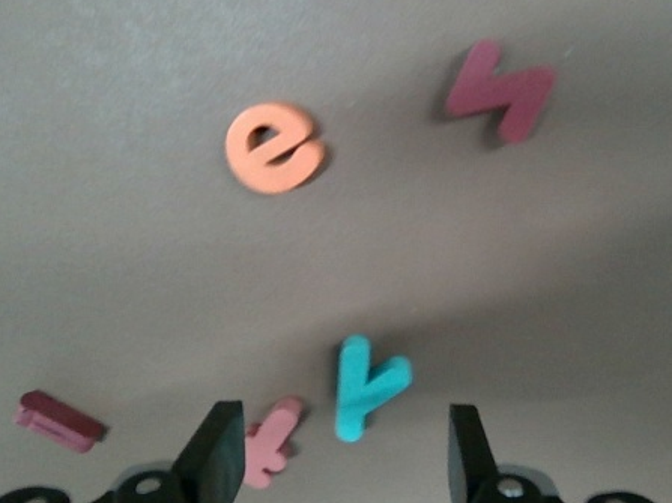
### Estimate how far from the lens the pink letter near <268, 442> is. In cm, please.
19.9 centimeters

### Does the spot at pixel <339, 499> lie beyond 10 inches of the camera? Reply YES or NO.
NO

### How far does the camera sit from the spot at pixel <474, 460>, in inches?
5.0 inches

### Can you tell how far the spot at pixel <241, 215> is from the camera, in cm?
18.4 centimeters

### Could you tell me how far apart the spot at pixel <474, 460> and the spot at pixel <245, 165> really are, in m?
0.100 meters

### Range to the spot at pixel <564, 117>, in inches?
6.3 inches

